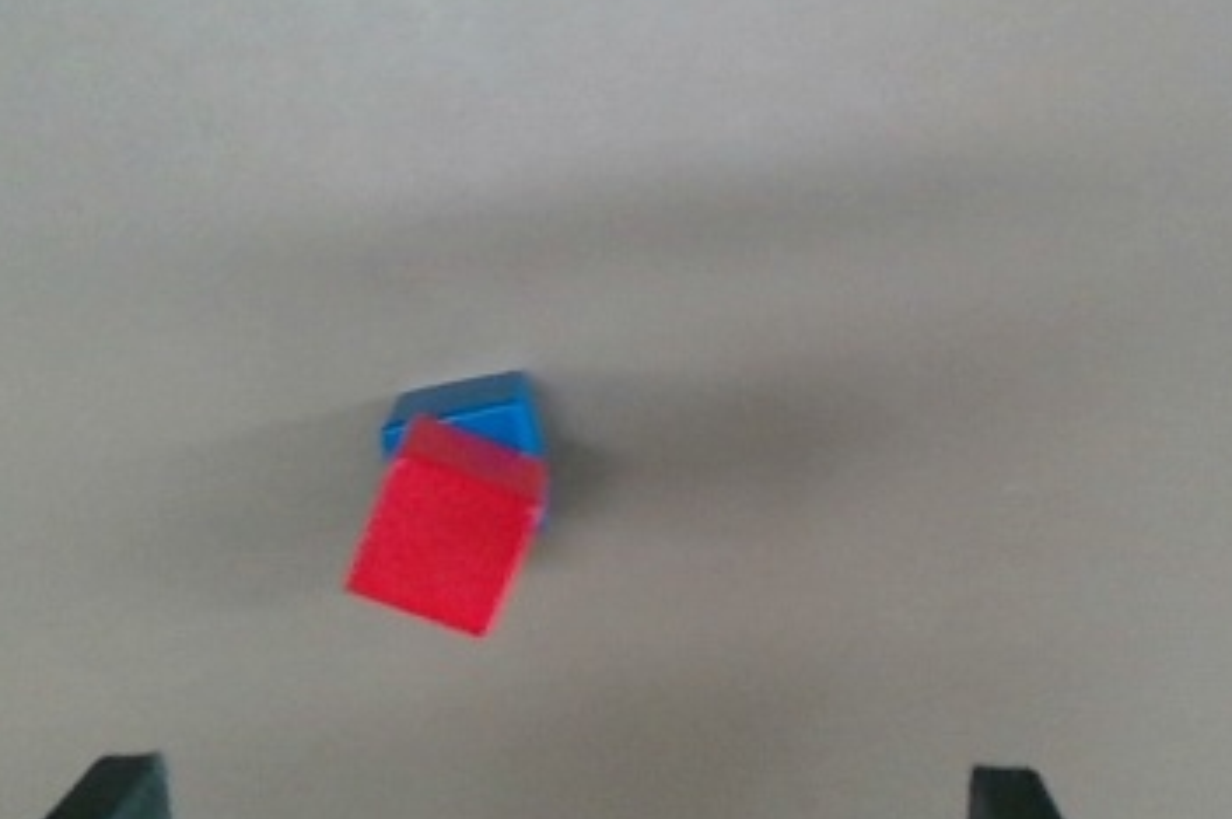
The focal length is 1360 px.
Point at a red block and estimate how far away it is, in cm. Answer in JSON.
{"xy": [463, 495], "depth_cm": 42.6}
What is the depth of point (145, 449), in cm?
51.5
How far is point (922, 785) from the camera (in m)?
0.559
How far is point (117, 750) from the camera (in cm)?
53.5
